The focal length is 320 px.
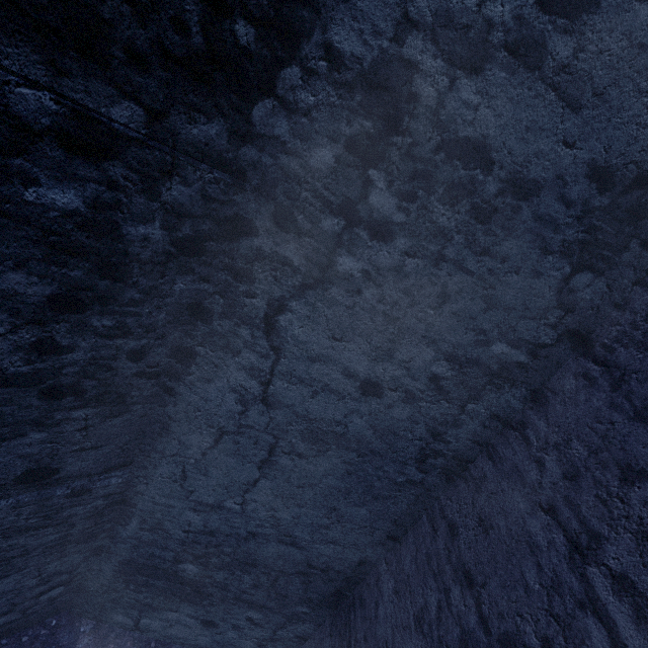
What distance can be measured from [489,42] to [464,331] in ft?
5.13

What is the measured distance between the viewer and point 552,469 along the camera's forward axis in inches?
80.4

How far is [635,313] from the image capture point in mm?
2008

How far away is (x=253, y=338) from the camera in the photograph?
7.22 ft

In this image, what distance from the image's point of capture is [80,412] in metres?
2.09

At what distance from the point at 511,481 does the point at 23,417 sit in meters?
3.12

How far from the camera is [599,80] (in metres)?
1.66

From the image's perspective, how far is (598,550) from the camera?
1657mm

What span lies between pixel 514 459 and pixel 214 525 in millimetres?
2576

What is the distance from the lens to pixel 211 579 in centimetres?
321

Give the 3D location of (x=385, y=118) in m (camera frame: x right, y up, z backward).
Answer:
(0.32, 1.08, -1.71)

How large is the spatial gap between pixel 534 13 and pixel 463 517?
3.11 m

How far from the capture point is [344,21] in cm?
155

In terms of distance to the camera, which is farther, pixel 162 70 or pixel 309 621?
pixel 309 621

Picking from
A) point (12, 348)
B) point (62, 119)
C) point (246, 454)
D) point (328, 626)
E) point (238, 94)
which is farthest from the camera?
point (328, 626)

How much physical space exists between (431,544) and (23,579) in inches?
133

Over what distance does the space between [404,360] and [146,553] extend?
10.0 ft

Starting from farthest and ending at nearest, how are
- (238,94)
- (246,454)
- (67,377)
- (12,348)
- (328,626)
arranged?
(328,626) → (246,454) → (67,377) → (12,348) → (238,94)

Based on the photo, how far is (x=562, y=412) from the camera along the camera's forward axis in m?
2.15

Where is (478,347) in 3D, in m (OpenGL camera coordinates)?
(1.07, -0.16, -2.24)

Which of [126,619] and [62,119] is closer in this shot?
[62,119]

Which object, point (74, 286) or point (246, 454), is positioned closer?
point (74, 286)

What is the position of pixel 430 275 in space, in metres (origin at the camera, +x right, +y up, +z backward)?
(0.68, 0.30, -2.05)
